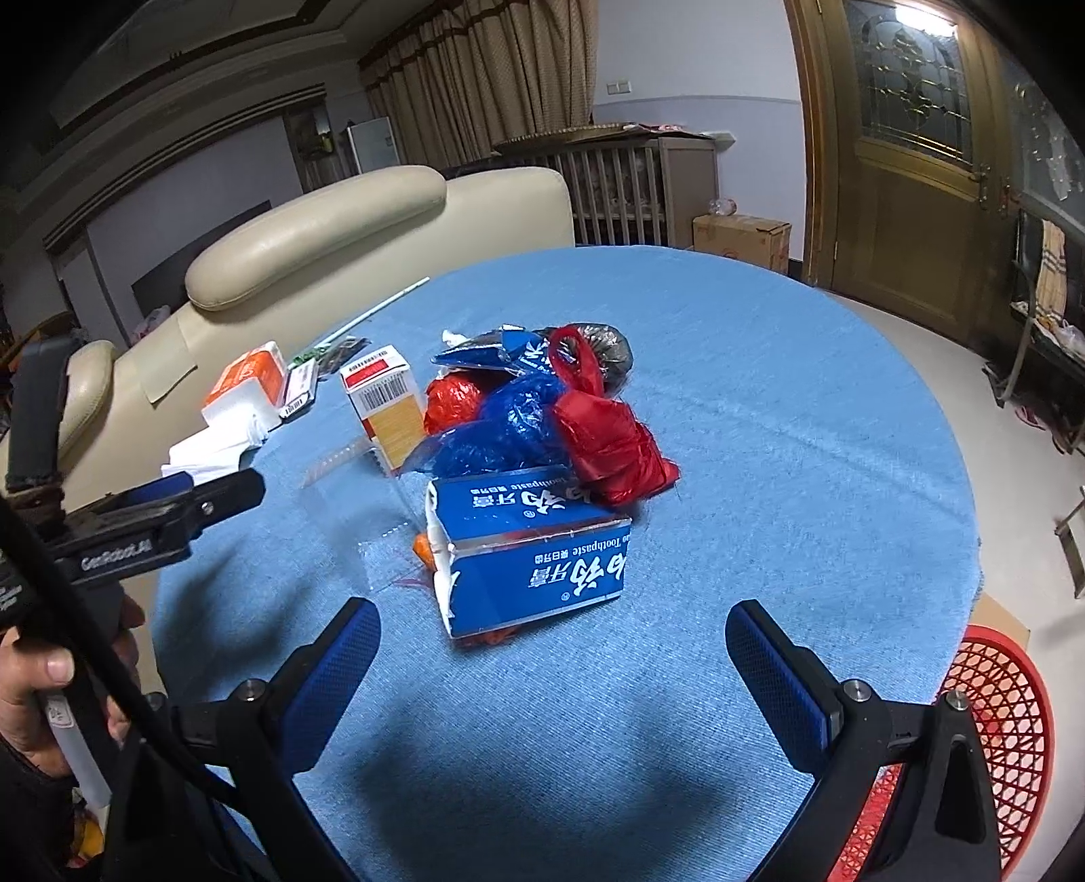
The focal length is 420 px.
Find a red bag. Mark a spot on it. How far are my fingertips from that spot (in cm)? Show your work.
Where the fingertips would meet: pixel (552, 593), depth ≈ 12.9 cm
Red bag: pixel (616, 454), depth ≈ 17.8 cm
Forward = object depth - fingertip depth = 17.8 - 12.9 = 4.9 cm
Right of the fingertips ≈ 2.8 cm
Down from the fingertips ≈ -4.7 cm
Straight-line distance = √(forward² + right² + down²) = √(4.9² + 2.8² + (-4.7)²) = 7.3 cm
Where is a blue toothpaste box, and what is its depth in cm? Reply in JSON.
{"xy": [525, 546], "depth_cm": 16.7}
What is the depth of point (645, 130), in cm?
139.0
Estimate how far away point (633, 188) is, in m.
1.670
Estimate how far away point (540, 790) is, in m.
0.142
